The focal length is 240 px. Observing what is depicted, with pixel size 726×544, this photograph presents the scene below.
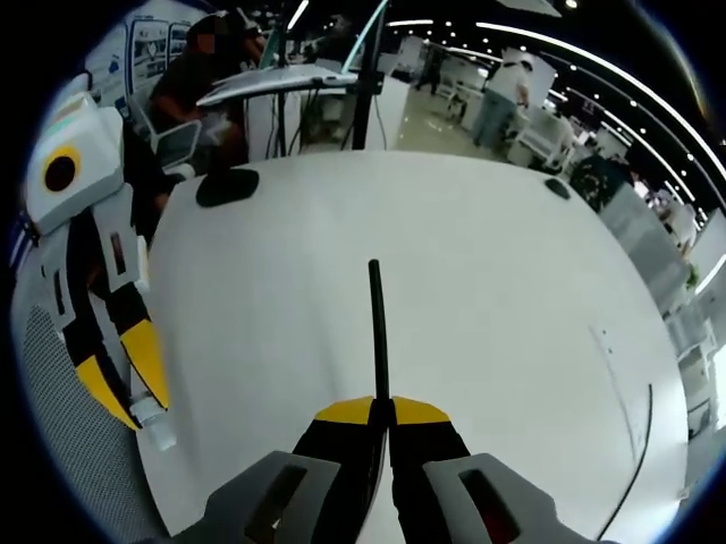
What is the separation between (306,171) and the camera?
1.122 feet

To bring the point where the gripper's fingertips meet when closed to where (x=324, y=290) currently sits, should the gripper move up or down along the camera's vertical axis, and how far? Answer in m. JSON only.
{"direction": "up", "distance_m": 0.053}

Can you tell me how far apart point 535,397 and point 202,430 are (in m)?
0.311

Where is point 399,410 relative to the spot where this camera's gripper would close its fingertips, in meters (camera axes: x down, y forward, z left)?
(-0.010, -0.040, -0.006)

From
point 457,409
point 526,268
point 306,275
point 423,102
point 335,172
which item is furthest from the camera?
point 423,102

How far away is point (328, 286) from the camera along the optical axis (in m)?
0.227

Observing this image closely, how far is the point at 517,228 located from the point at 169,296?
507mm

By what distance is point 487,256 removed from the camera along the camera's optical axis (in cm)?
29.3

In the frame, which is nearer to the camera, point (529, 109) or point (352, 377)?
point (352, 377)

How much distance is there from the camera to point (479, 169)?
18.60 inches

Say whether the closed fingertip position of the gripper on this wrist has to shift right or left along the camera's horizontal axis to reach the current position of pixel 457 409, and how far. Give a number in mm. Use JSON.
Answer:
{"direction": "right", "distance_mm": 67}

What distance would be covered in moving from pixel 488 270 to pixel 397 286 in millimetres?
128

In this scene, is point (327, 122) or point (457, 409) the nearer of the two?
point (457, 409)

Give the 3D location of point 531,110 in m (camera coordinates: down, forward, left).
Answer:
(-1.961, 1.755, -1.797)

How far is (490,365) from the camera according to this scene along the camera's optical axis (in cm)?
20.4

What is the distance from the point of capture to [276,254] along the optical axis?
0.239 m

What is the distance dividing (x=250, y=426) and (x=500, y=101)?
355.8 cm

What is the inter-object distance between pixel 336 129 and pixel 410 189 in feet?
7.003

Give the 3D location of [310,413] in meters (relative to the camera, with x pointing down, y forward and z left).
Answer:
(0.099, 0.158, 0.048)

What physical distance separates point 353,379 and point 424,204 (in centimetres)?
26.3

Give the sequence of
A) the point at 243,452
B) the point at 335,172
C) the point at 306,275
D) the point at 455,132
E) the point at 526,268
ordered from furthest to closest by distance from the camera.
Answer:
the point at 455,132
the point at 335,172
the point at 526,268
the point at 306,275
the point at 243,452

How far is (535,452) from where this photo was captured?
150 millimetres

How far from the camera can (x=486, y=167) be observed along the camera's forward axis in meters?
0.492

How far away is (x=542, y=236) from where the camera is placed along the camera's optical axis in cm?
36.4

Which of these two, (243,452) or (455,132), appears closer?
(243,452)

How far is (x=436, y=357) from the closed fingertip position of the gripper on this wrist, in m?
0.092

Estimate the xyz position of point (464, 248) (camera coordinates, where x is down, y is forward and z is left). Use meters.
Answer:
(-0.043, 0.293, -0.117)
